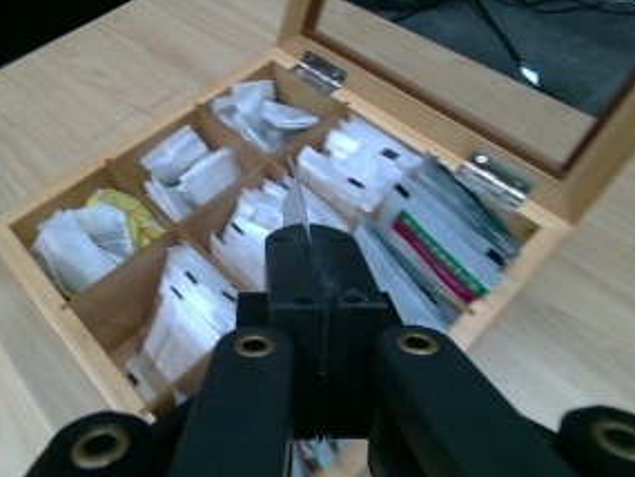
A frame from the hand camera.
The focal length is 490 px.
Q1. Relative to the camera, is the spot at pixel [531, 105] nearer than the spot at pixel [47, 431]? (yes/no)
A1. No.

Q2. Relative to the camera, is the spot at pixel [139, 43] nearer than the spot at pixel [573, 257]? (yes/no)
A2. No.

Q3. Relative to the camera, is the spot at pixel [607, 346] nearer than the spot at pixel [150, 114]? (yes/no)
A3. Yes.

Q4. What distance separates the spot at pixel [123, 228] from the camera (millimetres)? Tell me briefly.
A4. 266 millimeters, roughly.

